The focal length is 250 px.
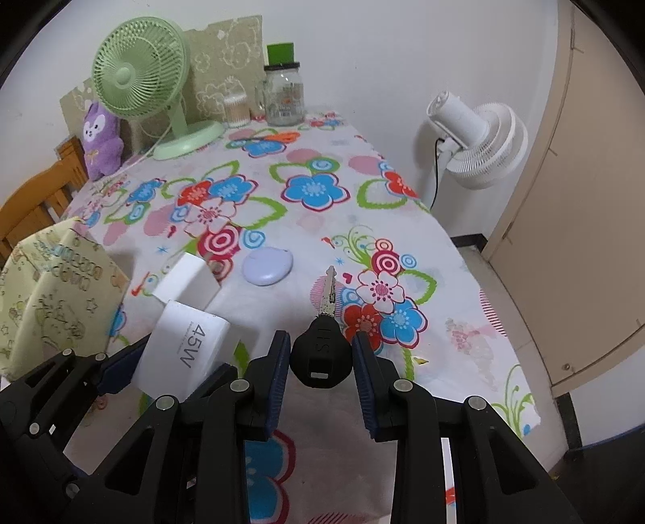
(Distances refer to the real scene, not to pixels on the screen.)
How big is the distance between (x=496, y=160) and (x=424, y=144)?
1.015 feet

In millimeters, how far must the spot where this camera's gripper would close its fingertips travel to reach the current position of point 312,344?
13

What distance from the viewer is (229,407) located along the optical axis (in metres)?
0.066

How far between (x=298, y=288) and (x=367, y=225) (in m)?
0.101

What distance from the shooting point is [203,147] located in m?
0.408

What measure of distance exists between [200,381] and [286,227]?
0.179 metres

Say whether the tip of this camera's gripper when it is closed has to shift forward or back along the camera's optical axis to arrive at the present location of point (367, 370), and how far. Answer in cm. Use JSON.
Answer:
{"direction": "back", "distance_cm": 4.1}

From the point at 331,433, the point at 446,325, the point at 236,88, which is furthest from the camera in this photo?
the point at 236,88

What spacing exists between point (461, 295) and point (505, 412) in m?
0.111

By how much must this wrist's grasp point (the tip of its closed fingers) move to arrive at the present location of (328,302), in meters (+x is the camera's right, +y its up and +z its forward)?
(0.004, 0.021, 0.018)

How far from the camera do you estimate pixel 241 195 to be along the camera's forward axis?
28.6cm

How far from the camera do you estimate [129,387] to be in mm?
144

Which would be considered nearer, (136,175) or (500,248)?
(136,175)

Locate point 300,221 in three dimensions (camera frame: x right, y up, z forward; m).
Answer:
(-0.020, 0.056, 0.253)

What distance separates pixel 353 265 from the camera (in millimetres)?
217

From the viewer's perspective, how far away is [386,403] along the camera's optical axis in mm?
72

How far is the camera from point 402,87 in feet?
1.690

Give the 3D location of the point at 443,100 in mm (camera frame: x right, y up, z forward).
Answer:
(300, 428, 436)

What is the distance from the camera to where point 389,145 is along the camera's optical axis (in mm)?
668

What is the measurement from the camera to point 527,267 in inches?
34.27

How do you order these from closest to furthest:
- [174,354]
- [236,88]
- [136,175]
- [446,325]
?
[174,354] < [446,325] < [136,175] < [236,88]

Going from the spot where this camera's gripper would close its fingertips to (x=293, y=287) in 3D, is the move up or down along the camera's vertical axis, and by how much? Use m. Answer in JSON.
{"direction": "up", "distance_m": 0.027}

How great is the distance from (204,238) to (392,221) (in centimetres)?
20.0

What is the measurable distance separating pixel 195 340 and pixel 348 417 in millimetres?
105

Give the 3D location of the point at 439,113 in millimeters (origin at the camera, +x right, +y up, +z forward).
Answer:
(288, 393, 455)

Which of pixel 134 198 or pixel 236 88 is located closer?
pixel 134 198

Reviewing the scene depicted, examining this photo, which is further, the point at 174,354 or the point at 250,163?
the point at 250,163
